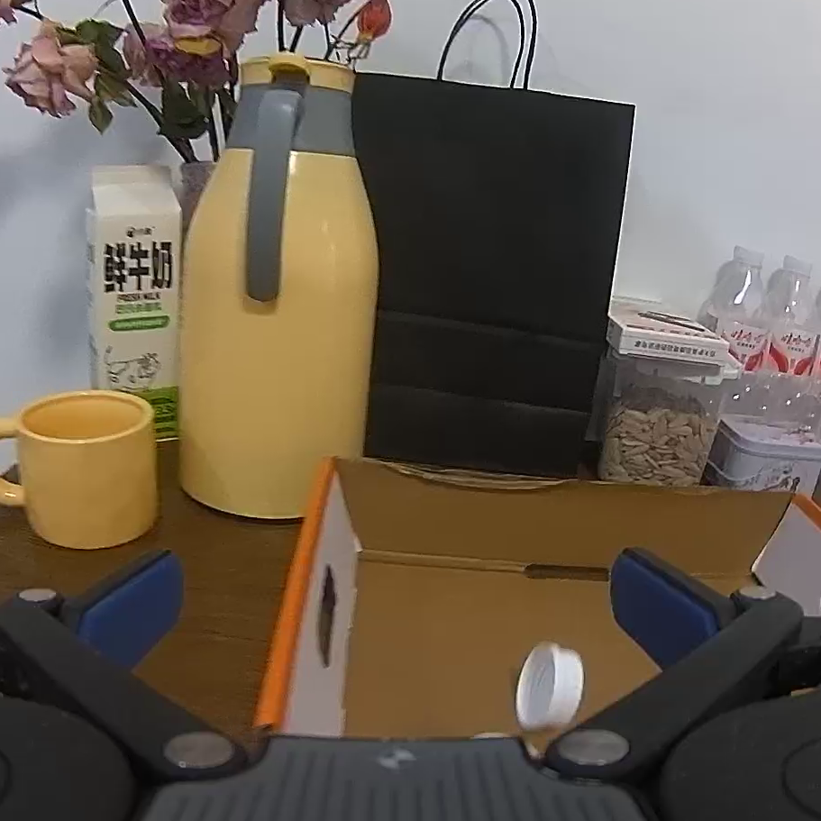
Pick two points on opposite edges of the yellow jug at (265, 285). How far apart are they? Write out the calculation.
True span ≈ 13.1 cm
Endpoints: (182, 282), (375, 289)
Span in pixels = √((375 − 182)² + (289 − 282)²) = 193 px
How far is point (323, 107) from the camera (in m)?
0.408
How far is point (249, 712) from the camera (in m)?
0.283
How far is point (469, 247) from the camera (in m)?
0.541
